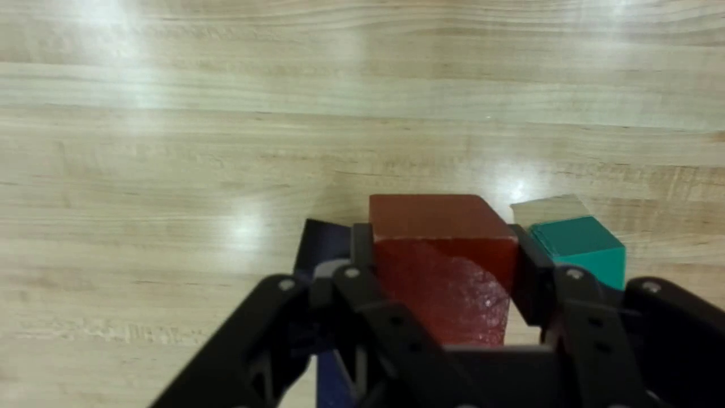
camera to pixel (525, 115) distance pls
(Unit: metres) about 0.280 m
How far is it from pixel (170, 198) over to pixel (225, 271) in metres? about 0.072 m
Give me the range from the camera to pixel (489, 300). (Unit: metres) about 0.153 m
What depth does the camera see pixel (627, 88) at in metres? about 0.272 m
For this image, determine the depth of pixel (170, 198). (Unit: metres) about 0.308 m
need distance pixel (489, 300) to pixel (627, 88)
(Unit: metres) about 0.206 m
